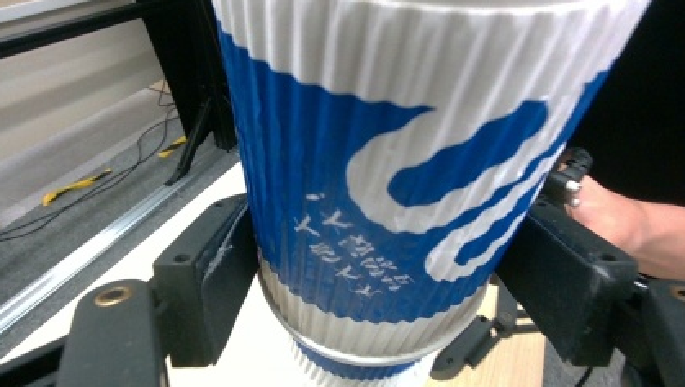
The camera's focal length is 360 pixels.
Q: Kindly provide the distance between the surface at <430, 327> and the surface at <430, 146>. Answer in millimetres.
A: ~47mm
Q: Can you estimate how far the surface at <438, 283> is from the surface at <172, 133>, in millimetres?
A: ~2082mm
Q: Which object lies further away from the lens, the surface at <77, 25> or the surface at <438, 283>?
A: The surface at <77, 25>
Q: How far back from the lens is the surface at <430, 146>, in millimetres?
A: ~47mm
Q: How far away does the surface at <172, 133> sit from the point where this was shot, in millimetres?
A: ~1897mm
